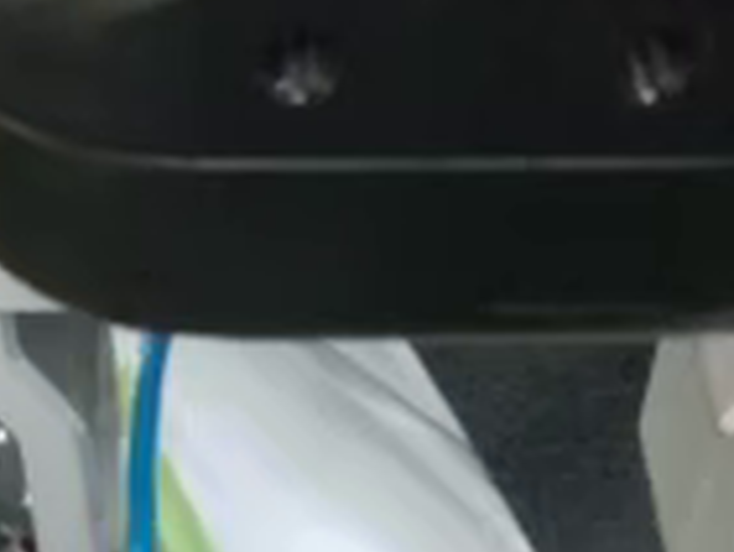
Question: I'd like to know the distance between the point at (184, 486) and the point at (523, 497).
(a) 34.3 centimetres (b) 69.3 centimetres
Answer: (a) 34.3 centimetres

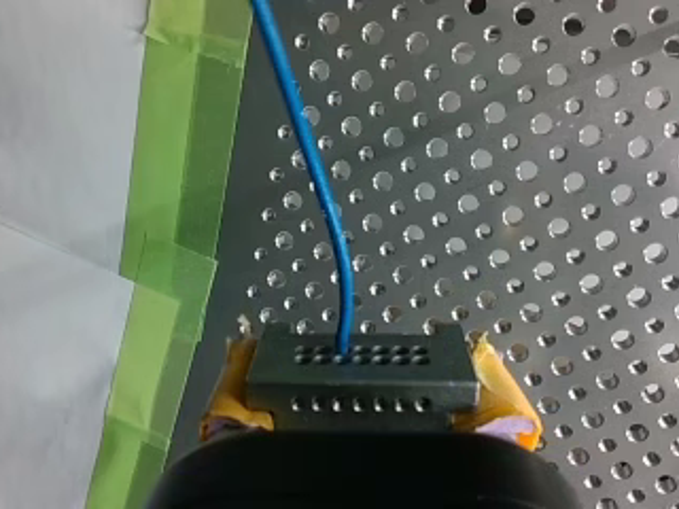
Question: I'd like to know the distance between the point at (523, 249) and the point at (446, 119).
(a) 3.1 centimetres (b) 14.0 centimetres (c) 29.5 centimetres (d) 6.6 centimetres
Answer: (d) 6.6 centimetres

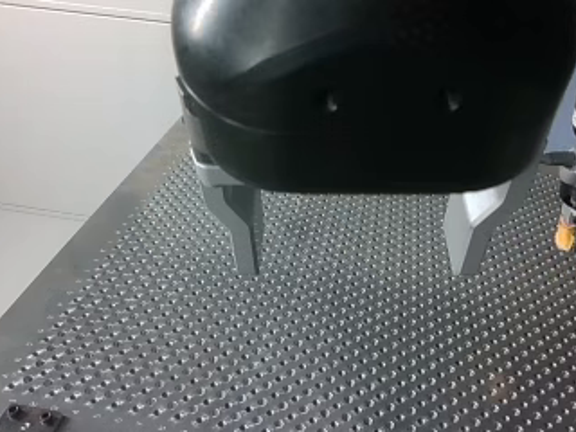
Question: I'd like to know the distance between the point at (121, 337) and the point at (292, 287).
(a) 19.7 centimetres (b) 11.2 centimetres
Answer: (a) 19.7 centimetres

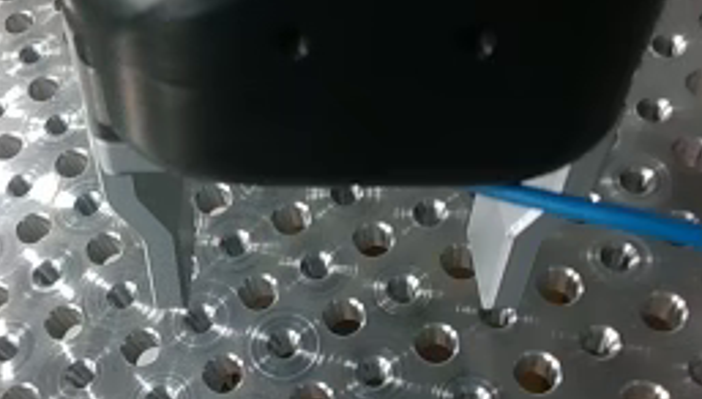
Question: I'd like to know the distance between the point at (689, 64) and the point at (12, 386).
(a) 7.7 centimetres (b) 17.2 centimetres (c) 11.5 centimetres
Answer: (b) 17.2 centimetres

